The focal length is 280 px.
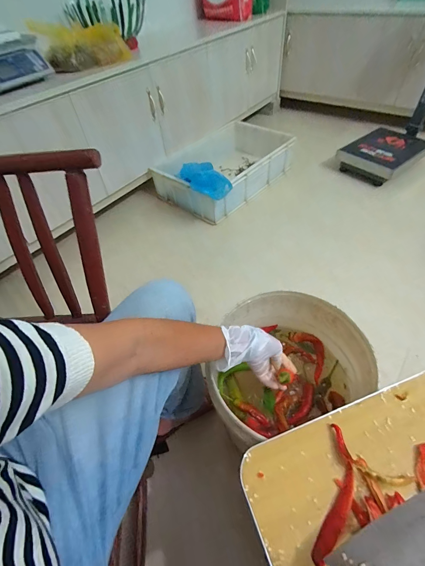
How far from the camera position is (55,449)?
1.174ft

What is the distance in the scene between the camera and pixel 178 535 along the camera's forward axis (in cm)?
63.9

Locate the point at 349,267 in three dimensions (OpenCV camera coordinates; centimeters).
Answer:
(55.3, -6.1, 112.4)

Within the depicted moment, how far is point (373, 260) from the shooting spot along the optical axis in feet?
3.737

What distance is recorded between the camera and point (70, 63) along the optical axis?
1.114m

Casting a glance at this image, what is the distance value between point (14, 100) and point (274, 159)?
109.4 centimetres

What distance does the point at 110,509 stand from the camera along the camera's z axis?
36.6cm

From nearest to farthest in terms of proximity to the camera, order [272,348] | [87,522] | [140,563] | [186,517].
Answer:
1. [87,522]
2. [272,348]
3. [140,563]
4. [186,517]

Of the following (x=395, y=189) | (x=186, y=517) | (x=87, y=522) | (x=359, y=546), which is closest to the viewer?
(x=359, y=546)

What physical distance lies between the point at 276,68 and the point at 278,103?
276 millimetres

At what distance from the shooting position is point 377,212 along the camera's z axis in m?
1.300

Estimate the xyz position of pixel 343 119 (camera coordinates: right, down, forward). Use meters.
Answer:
(0.935, -1.168, 1.990)

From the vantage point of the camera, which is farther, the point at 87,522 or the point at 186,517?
the point at 186,517

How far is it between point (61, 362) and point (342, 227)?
1.269 m

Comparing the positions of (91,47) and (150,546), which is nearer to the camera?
(150,546)

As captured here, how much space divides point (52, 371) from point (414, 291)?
1.210 m

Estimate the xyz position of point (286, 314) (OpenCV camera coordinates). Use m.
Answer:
(0.180, 0.076, 0.680)

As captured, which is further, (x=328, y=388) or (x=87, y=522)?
(x=328, y=388)

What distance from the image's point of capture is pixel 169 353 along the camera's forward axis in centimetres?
38.5

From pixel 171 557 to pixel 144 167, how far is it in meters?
1.549

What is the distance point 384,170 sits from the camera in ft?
4.528

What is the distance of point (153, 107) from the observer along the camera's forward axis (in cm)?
130.2

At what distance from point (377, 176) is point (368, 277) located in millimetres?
647
